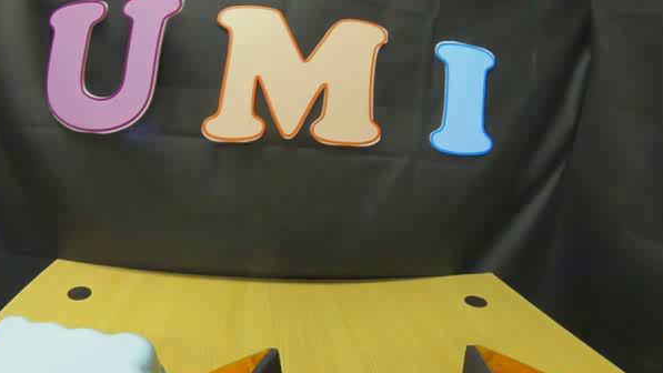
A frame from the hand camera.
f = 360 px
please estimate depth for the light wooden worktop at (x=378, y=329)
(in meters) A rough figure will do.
0.57 meters

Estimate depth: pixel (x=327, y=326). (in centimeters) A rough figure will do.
57 centimeters

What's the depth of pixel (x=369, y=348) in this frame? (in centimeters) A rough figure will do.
52 centimeters

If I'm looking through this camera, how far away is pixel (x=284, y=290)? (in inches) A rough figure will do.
27 inches

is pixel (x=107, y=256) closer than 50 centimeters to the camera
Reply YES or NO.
NO

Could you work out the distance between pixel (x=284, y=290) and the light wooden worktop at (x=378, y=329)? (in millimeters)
212 millimeters

